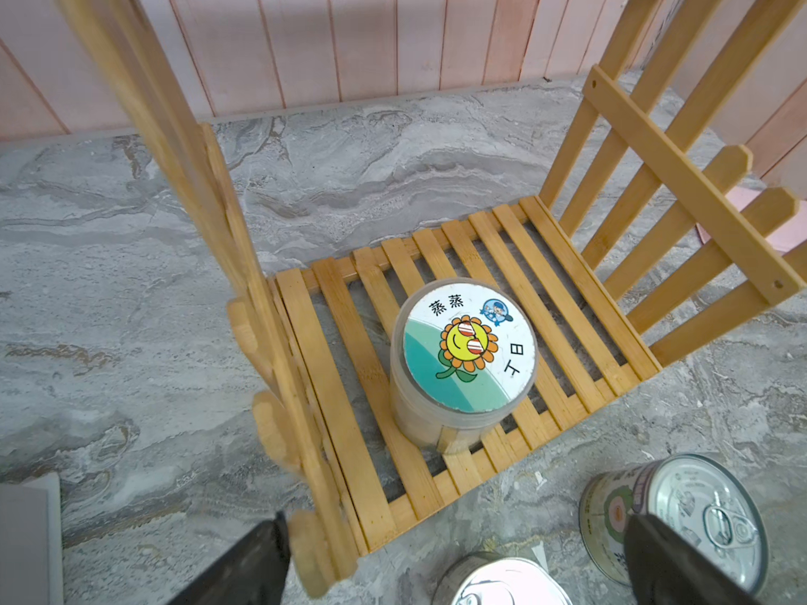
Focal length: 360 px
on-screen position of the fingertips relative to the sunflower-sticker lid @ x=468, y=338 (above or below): below
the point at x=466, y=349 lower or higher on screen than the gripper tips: higher
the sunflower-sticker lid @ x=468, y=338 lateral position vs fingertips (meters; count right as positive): 0.006
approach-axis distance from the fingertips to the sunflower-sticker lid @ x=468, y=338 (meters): 0.112
